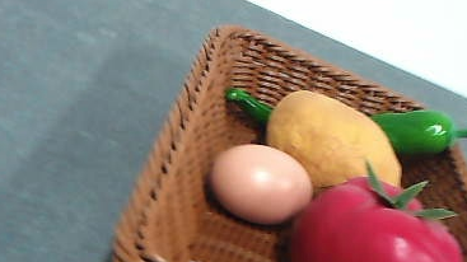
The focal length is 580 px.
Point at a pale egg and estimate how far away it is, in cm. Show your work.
Pixel: (260, 182)
Endpoints: (247, 222), (272, 149)
Apparent span = √((272 - 247)² + (222 - 149)²) = 77 px
Real span ≈ 4.2 cm
Depth = focal length · real span / apparent span = 580 · 4.2 / 77 = 31.6 cm
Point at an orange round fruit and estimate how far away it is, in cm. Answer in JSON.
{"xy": [334, 139], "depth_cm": 34.6}
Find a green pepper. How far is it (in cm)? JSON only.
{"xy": [424, 130], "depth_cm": 40.1}
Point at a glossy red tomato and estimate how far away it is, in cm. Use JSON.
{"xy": [374, 261], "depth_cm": 25.2}
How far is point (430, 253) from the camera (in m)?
0.253
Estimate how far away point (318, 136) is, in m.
0.347
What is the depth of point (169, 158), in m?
0.258
